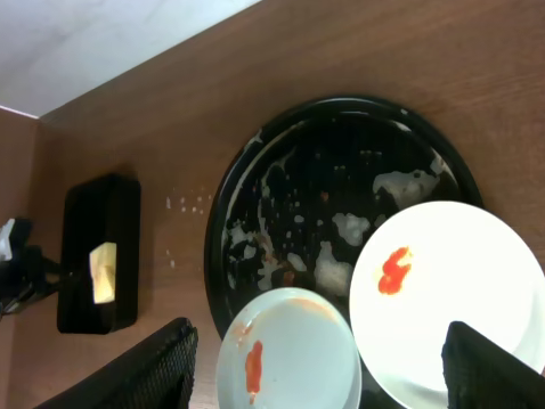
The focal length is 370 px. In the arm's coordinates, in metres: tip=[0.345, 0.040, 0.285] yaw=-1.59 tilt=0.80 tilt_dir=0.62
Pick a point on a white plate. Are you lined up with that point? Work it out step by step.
White plate: pixel (450, 296)
Spot straight below the gripper: (481, 292)
Gap right in the image ≈ -0.026 m
Gap up in the image ≈ -0.004 m
Image right, in the arm's axes = (cos(yaw), sin(yaw)) = (cos(-1.59), sin(-1.59)) = (-0.019, -1.000)
Image up, in the arm's axes = (-sin(yaw), cos(yaw)) = (1.000, -0.019)
Move = gap right × image right + gap up × image up = -0.026 × (-0.019, -1.000) + (-0.004) × (1.000, -0.019) = (-0.004, 0.026) m
Target = tip + move = (0.345, 0.040) + (-0.004, 0.026) = (0.341, 0.066) m
Length of the move = √((-0.004)² + 0.026²) = 0.026 m
Lined up (within 0.02 m)? 0.026 ≥ 0.02, so no
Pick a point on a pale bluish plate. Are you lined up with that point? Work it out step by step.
Pale bluish plate: pixel (292, 348)
Spot straight below the gripper: (481, 292)
Gap right in the image ≈ -0.208 m
Gap up in the image ≈ -0.070 m
Image right, in the arm's axes = (cos(yaw), sin(yaw)) = (cos(-1.59), sin(-1.59)) = (-0.019, -1.000)
Image up, in the arm's axes = (-sin(yaw), cos(yaw)) = (1.000, -0.019)
Move = gap right × image right + gap up × image up = -0.208 × (-0.019, -1.000) + (-0.070) × (1.000, -0.019) = (-0.066, 0.209) m
Target = tip + move = (0.345, 0.040) + (-0.066, 0.209) = (0.279, 0.249) m
Length of the move = √((-0.066)² + 0.209²) = 0.219 m
Lined up (within 0.02 m)? 0.219 ≥ 0.02, so no
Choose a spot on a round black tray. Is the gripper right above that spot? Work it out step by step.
Round black tray: pixel (297, 147)
Spot straight below the gripper: (481, 292)
Gap right in the image ≈ -0.210 m
Gap up in the image ≈ 0.176 m
Image right, in the arm's axes = (cos(yaw), sin(yaw)) = (cos(-1.59), sin(-1.59)) = (-0.019, -1.000)
Image up, in the arm's axes = (-sin(yaw), cos(yaw)) = (1.000, -0.019)
Move = gap right × image right + gap up × image up = -0.210 × (-0.019, -1.000) + 0.176 × (1.000, -0.019) = (0.180, 0.207) m
Target = tip + move = (0.345, 0.040) + (0.180, 0.207) = (0.525, 0.247) m
Length of the move = √(0.180² + 0.207²) = 0.274 m
Lined up (within 0.02 m)? 0.274 ≥ 0.02, so no
